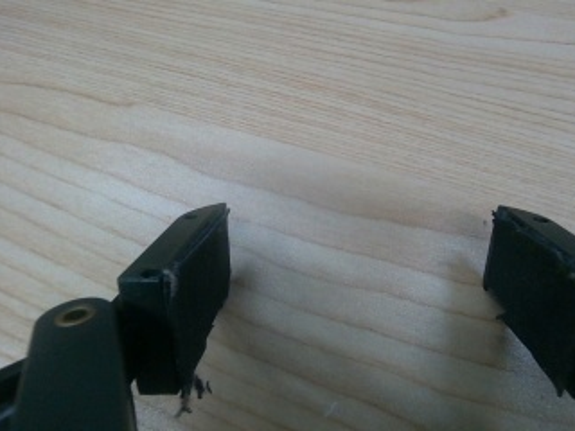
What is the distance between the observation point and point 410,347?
96 mm

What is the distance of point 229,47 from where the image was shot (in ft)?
0.51

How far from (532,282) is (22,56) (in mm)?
188

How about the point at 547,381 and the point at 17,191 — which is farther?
the point at 17,191

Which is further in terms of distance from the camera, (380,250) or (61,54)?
(61,54)

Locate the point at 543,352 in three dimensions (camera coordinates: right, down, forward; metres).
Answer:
(0.049, 0.026, 0.070)

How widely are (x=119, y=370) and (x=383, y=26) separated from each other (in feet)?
0.50

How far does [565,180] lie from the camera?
115 millimetres

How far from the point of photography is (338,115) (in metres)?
0.13

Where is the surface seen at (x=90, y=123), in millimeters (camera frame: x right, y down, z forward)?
(-67, -32, 139)

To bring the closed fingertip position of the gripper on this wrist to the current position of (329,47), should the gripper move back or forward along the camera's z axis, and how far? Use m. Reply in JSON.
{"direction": "forward", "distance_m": 0.039}

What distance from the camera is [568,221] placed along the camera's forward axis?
0.11m

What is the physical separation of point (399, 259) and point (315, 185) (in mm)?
34

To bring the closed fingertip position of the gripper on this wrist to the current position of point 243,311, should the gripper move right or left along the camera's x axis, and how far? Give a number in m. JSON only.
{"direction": "left", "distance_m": 0.029}

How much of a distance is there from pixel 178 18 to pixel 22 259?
0.11 metres

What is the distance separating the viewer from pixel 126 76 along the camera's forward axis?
5.88 inches

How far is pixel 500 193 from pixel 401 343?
57 millimetres

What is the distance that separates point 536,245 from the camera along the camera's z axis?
0.07m

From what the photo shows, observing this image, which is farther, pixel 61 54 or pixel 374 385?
pixel 61 54

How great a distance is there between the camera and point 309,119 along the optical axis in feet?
0.44

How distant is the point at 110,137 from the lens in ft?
0.45

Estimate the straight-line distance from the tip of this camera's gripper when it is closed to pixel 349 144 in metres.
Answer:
0.03

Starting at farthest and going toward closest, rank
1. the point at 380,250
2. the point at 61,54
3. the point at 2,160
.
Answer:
the point at 61,54
the point at 2,160
the point at 380,250

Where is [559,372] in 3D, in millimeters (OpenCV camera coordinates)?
(49, 29, 66)

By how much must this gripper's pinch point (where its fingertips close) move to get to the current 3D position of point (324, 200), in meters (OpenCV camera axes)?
(-0.007, -0.011, 0.007)

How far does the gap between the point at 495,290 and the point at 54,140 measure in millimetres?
144

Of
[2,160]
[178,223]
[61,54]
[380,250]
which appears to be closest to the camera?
[178,223]
